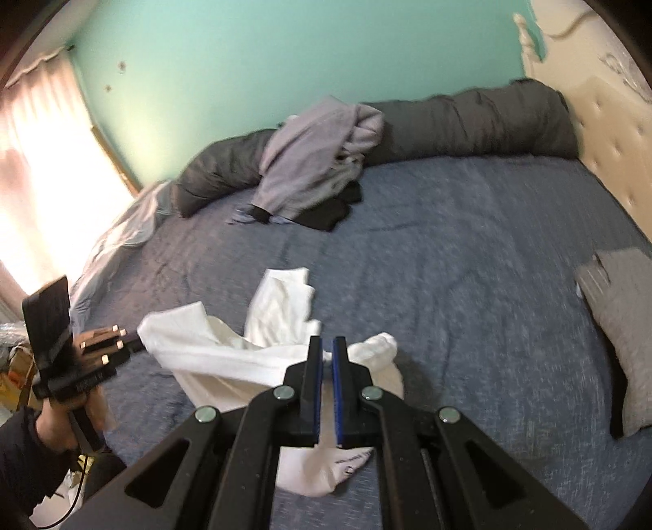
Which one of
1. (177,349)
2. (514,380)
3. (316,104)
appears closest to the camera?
(177,349)

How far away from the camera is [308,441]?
0.068 m

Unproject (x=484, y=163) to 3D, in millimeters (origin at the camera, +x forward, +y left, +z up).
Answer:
(594, -482, 358)

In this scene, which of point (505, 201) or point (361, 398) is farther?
point (505, 201)

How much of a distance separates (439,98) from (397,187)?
43.1cm

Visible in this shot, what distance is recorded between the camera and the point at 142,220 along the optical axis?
1159 millimetres

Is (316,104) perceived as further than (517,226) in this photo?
Yes

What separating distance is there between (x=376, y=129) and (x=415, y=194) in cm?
25.3

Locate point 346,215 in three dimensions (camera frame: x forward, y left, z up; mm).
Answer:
(636, -51, 167)

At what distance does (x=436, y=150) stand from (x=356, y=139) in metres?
0.261

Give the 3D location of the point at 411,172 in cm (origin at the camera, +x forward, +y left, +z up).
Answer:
(68.3, -25.7, 32.7)

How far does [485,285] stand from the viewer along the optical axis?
0.364 m

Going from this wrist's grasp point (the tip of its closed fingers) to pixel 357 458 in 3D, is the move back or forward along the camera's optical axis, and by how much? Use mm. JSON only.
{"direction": "forward", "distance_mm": 102}

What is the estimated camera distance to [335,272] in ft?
1.680

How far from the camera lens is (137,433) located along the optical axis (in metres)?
0.357

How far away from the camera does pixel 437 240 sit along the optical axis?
474 mm

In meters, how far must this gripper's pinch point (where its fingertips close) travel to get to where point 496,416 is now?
0.271

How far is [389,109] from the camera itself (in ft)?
2.334

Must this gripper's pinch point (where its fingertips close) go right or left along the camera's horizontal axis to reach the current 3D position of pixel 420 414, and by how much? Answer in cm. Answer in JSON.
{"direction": "right", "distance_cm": 3.1}

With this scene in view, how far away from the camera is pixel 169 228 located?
1081 mm

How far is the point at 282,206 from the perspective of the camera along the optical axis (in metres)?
0.712

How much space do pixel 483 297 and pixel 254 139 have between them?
105.9 centimetres

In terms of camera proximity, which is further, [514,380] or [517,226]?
[517,226]

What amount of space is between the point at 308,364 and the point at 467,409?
0.274m

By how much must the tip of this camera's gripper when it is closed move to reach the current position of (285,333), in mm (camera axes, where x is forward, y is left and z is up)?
(302, 76, -58)

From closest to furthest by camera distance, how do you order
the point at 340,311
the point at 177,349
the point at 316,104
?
the point at 177,349
the point at 340,311
the point at 316,104

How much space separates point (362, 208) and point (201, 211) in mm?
805
